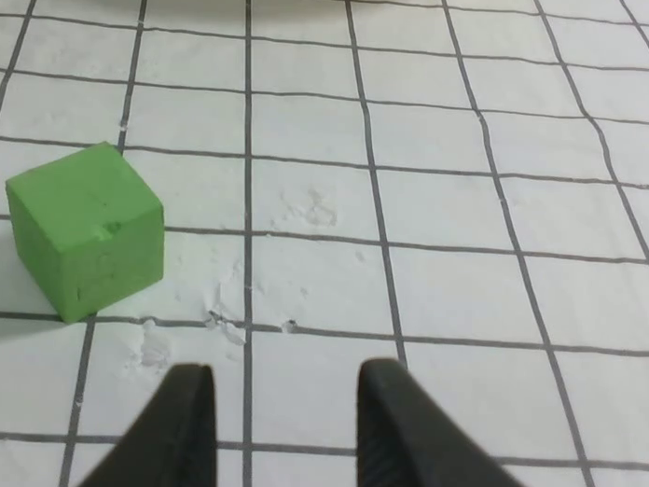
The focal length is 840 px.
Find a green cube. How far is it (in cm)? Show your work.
Position in the image: (86, 228)
Endpoints: (58, 159), (121, 299)
Size in pixels = √((121 - 58)² + (299 - 159)²) = 154 px
Real size ≈ 4.7 cm
Depth = focal length · real size / size in pixels = 840 · 4.7 / 154 = 25.6 cm
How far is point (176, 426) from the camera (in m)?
0.10
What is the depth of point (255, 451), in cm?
23.1
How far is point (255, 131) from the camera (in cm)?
32.8
